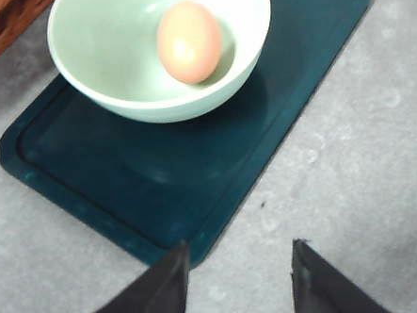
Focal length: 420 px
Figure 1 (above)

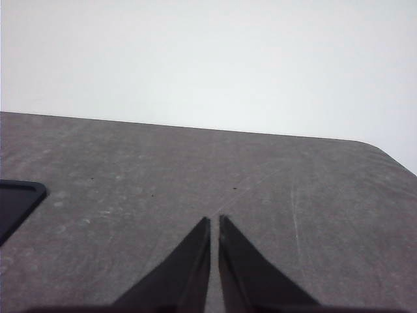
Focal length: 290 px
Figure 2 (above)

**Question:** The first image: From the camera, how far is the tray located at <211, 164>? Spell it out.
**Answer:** two hundred seventy-nine millimetres

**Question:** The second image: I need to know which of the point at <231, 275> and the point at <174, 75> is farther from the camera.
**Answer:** the point at <174, 75>

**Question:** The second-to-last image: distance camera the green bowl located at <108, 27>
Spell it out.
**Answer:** three hundred one millimetres

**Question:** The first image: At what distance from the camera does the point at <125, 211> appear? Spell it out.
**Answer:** two hundred seventy-three millimetres

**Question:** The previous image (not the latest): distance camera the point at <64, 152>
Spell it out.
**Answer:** two hundred ninety-six millimetres

